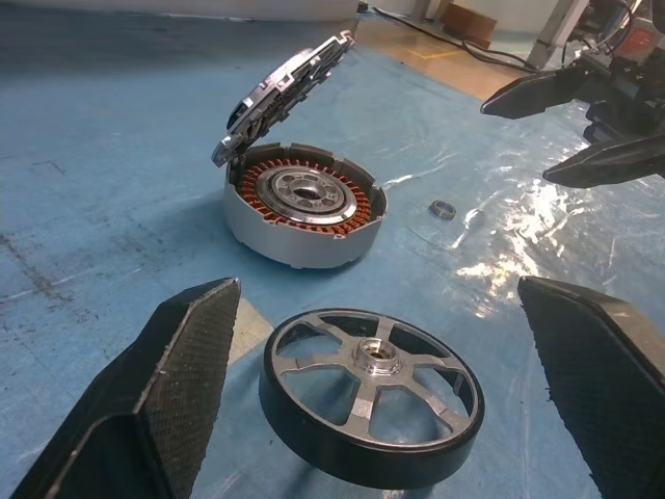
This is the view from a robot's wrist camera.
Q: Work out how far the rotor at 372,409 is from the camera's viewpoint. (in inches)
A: Somewhere near 5.3 inches.
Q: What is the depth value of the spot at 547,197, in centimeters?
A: About 40.2 centimeters.
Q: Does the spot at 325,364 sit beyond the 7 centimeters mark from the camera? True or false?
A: True.
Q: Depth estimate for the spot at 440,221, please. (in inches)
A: 12.1 inches from the camera.
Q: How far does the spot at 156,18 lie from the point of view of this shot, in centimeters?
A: 54.9 centimeters, roughly.
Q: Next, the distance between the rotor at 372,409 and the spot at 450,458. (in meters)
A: I'd say 0.028 meters.
